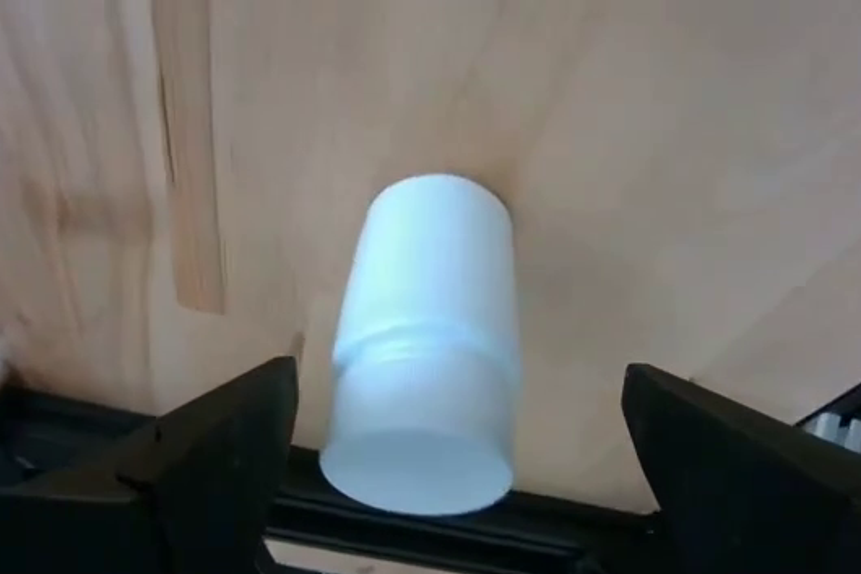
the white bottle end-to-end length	3 inches
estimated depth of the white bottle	4 inches
